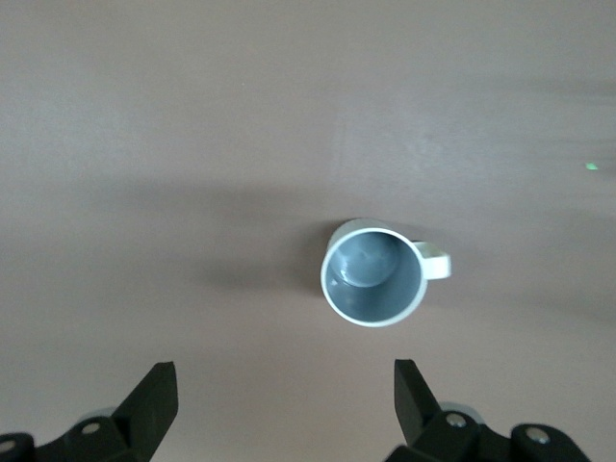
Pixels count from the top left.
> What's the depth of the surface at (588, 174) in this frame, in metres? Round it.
Relative to the camera, the surface at (588, 174) sits at a depth of 0.36 metres.
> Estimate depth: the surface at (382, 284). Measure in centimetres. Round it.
The surface at (382, 284) sits 38 centimetres from the camera.
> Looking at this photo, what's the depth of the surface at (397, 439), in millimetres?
The camera sees the surface at (397, 439) at a depth of 419 millimetres.
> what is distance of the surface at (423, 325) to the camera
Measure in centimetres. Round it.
The estimated depth of the surface at (423, 325) from the camera is 40 centimetres.
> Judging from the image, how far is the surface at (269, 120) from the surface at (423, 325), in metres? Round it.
The vector from the surface at (269, 120) to the surface at (423, 325) has a length of 0.27 metres.
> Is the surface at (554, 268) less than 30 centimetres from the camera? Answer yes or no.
No
